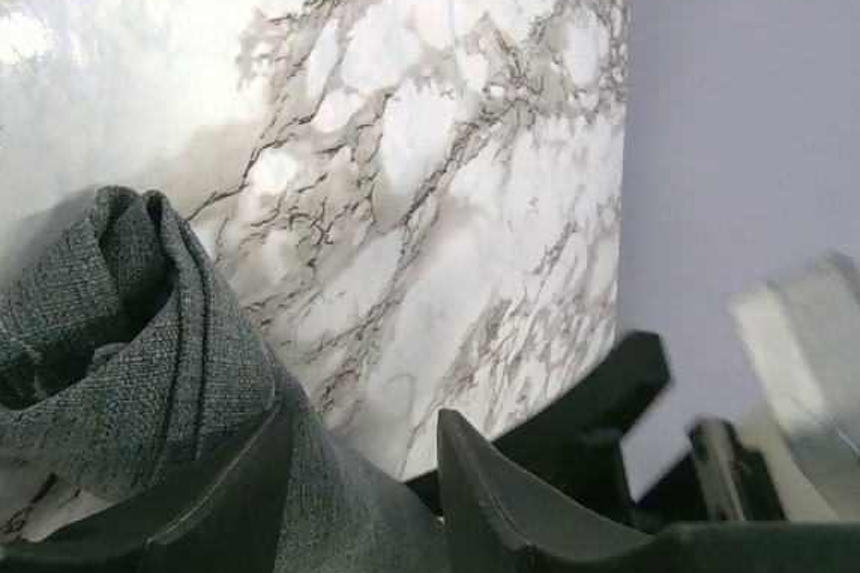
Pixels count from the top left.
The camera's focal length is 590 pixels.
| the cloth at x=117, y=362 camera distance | 12 centimeters. |
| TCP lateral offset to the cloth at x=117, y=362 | Left: 5 centimeters. |
